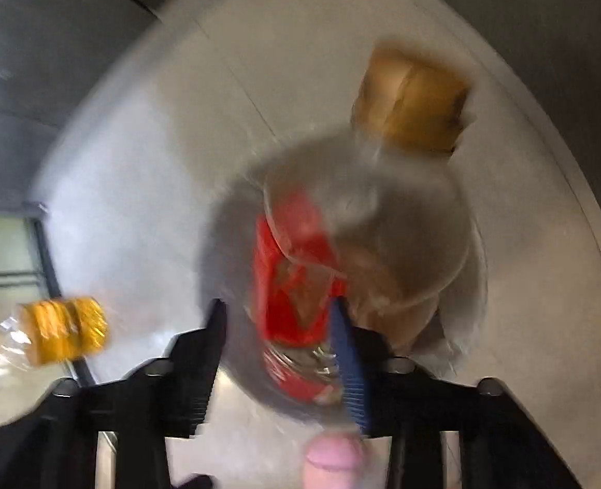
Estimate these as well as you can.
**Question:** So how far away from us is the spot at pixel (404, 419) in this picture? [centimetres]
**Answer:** 6.6 centimetres.

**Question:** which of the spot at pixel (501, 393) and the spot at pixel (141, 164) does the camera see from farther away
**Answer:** The spot at pixel (141, 164).

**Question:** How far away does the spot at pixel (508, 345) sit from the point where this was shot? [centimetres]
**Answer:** 30.8 centimetres.

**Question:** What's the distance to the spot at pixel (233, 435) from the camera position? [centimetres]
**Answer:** 41.2 centimetres.

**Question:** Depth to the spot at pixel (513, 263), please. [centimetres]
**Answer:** 30.9 centimetres.

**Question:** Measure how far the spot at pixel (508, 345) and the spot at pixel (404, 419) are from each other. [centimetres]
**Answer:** 34.0 centimetres.

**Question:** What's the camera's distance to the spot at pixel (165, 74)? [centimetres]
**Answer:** 46.7 centimetres.

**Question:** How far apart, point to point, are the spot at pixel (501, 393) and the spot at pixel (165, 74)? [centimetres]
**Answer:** 60.0 centimetres.

